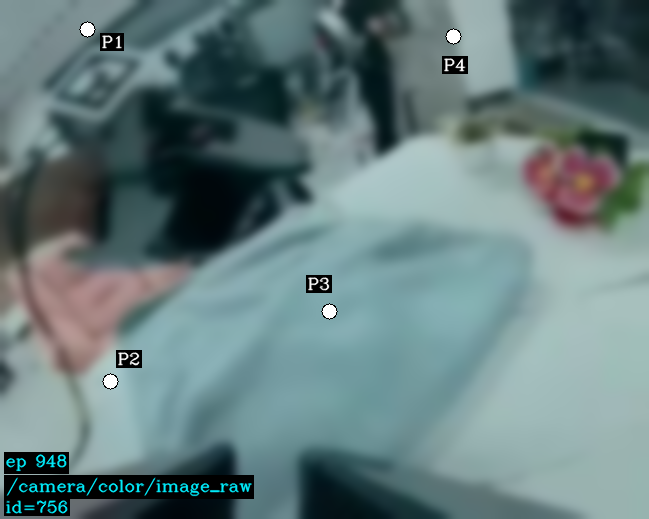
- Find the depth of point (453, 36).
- roughly 2.40 metres
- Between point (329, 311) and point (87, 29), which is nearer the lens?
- point (329, 311)
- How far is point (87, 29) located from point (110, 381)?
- roughly 4.42 metres
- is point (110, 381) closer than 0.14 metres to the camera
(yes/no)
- no
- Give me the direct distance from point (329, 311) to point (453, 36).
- roughly 3.11 metres
